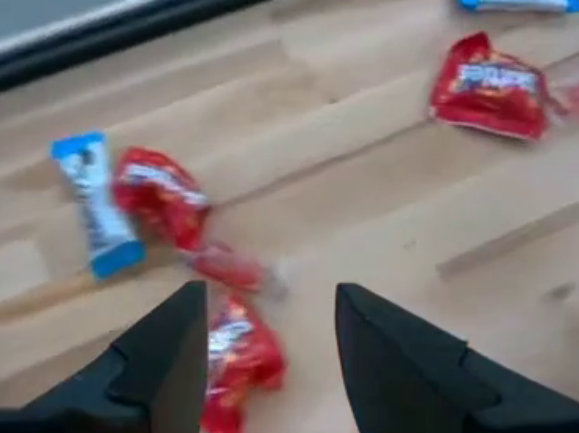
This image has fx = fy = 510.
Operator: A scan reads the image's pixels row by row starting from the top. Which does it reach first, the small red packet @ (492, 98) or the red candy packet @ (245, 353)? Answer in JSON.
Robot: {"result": "the small red packet"}
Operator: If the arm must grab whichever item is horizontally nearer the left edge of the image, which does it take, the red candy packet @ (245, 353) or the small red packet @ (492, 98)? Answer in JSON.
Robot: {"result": "the red candy packet"}
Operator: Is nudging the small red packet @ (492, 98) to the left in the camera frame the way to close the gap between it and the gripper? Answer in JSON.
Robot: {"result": "yes"}
